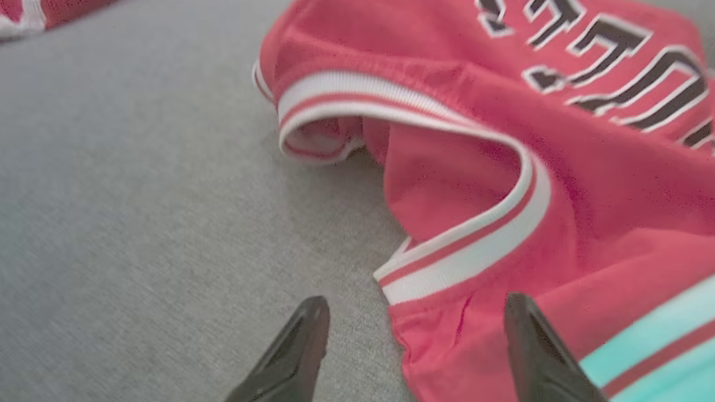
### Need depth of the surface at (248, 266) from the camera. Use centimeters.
Its depth is about 17.8 cm.

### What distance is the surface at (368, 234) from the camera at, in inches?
I'd say 7.1 in.

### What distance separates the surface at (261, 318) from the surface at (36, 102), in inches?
About 9.2 in, straight-line.

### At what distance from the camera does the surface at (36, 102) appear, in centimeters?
Around 29.6 cm.

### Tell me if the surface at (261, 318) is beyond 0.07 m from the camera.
Yes.

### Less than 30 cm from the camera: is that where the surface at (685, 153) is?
Yes.

